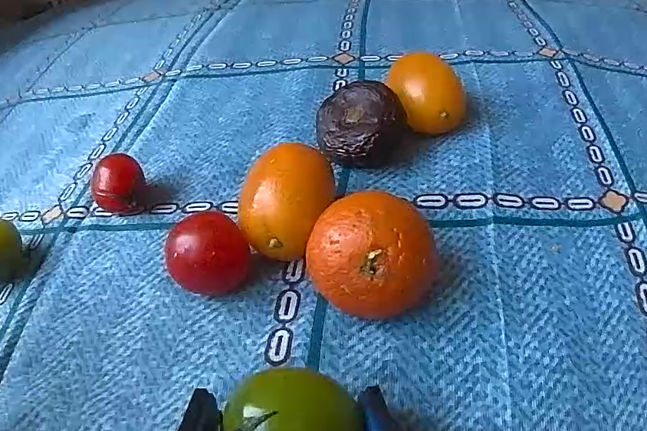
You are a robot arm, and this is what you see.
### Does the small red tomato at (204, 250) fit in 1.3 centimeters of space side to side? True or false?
False

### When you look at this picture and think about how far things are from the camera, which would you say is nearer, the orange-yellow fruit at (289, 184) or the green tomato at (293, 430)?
green tomato

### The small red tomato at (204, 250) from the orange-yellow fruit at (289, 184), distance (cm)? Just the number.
3.4

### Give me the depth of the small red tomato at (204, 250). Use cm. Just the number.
14.8

